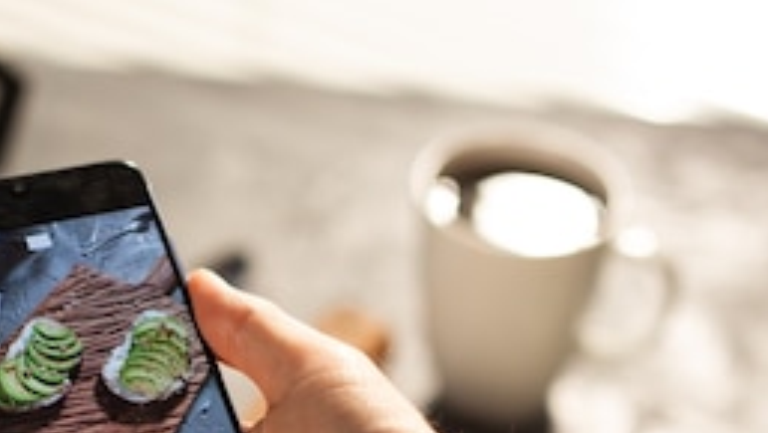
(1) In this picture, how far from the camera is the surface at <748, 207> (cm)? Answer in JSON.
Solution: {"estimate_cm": 144.3}
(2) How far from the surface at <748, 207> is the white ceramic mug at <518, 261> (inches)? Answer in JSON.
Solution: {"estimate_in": 10.8}
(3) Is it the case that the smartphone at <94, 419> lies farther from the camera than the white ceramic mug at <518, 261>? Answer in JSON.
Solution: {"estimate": false}
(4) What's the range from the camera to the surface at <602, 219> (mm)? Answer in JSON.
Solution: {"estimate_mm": 1228}
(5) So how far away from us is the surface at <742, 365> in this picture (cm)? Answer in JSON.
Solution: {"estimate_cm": 133.8}
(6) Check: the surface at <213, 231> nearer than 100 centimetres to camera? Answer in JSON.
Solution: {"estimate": false}
